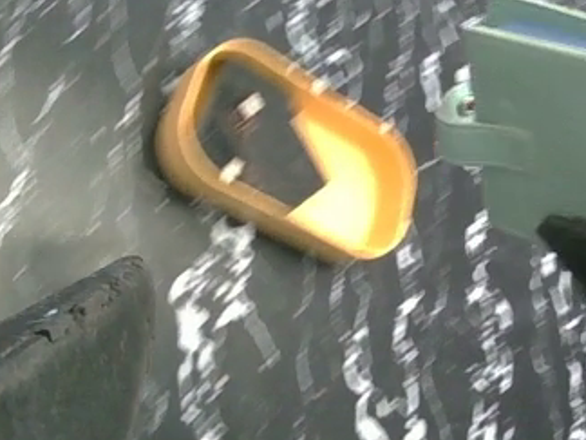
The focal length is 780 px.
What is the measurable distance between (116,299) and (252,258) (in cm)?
41.7

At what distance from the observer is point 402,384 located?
1.998 ft

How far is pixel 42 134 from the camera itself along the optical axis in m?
0.480

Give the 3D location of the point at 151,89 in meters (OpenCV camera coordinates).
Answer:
(-0.092, -0.086, 0.527)

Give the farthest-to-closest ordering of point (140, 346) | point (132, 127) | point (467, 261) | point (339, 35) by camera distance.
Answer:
point (467, 261) > point (339, 35) > point (132, 127) > point (140, 346)

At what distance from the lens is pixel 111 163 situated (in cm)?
50.3

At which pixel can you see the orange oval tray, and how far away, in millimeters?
(360, 205), 599 millimeters

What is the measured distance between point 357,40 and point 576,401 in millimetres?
401

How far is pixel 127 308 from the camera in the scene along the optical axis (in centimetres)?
13.9

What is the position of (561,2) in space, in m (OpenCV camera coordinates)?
(0.304, -0.245, 0.845)

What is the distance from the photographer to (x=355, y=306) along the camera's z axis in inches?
23.47

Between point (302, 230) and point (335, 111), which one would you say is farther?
point (335, 111)

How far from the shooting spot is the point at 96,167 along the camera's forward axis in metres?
0.497

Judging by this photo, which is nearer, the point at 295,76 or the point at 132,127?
the point at 132,127

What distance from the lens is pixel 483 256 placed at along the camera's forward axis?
691mm

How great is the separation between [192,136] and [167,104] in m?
0.040

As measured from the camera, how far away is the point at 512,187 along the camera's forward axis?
0.313m

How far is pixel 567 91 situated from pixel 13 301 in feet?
1.068
